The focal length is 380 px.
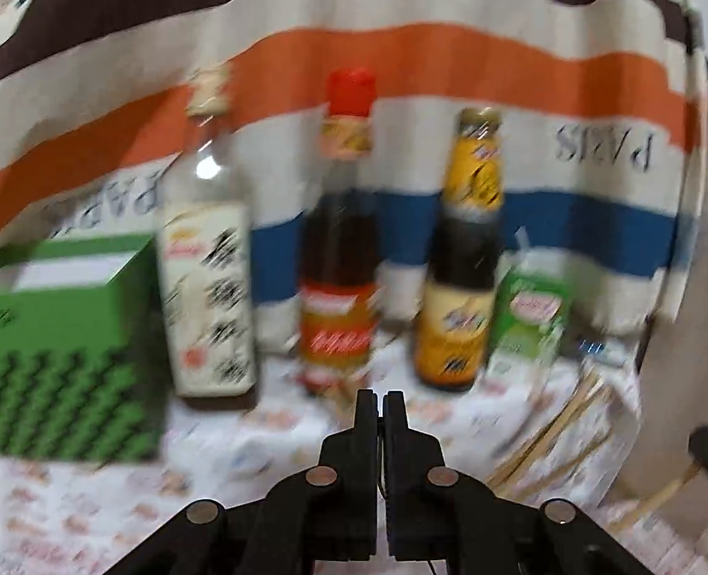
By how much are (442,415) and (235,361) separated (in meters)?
0.175

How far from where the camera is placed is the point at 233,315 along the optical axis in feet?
0.838

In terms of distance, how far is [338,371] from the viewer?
0.964 feet

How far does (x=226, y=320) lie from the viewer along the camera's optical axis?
0.255 m

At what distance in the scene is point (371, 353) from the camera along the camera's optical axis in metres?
0.307

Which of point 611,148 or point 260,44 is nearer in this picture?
point 260,44

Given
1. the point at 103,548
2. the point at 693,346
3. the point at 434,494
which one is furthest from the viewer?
the point at 693,346

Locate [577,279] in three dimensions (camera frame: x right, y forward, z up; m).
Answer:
(0.227, 0.341, 0.010)

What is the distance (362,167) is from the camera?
0.869 feet

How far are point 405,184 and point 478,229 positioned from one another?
68 millimetres

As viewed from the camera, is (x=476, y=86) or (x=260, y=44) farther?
(x=476, y=86)

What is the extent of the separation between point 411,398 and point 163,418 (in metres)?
0.207

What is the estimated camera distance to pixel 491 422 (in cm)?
32.1

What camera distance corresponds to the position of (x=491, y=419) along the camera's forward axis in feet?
1.050

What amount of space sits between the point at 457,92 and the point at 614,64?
159 mm

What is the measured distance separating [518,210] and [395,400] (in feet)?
0.926

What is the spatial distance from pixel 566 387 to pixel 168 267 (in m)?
0.389

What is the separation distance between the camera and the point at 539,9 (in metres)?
0.256

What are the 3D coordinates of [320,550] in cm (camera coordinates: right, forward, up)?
(-0.8, 6.6, -5.5)

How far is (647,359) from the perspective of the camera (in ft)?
1.210

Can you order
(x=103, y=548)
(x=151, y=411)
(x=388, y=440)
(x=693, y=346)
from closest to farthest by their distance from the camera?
(x=388, y=440) < (x=151, y=411) < (x=103, y=548) < (x=693, y=346)

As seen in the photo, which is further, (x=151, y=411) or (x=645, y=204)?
(x=645, y=204)

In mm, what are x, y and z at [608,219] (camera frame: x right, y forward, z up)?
(229, 284, 64)
